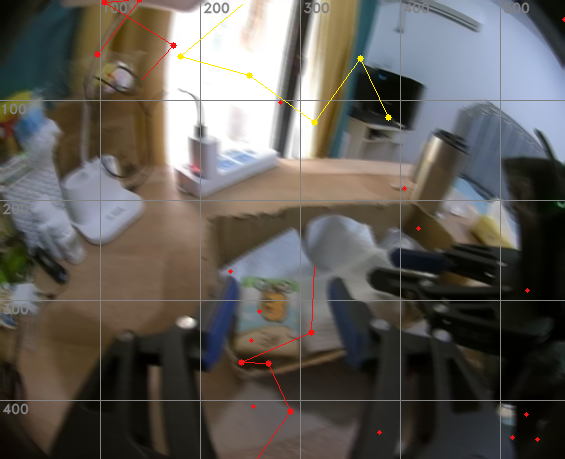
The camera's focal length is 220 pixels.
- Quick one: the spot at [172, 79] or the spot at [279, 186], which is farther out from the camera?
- The spot at [172, 79].
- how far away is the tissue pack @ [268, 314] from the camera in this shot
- 14.9 cm.
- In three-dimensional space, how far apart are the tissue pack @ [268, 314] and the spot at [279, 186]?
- 25.2 cm.
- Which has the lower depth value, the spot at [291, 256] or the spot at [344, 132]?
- The spot at [291, 256].
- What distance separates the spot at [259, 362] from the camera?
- 14.4 cm.
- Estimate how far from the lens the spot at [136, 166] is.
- 32.3 cm.
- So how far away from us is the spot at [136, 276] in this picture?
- 18.8 cm.
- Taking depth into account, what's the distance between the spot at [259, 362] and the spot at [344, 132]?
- 120.5 cm.
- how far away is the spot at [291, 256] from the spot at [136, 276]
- 16.4 cm.
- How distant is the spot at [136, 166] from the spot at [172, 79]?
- 144.9 cm.
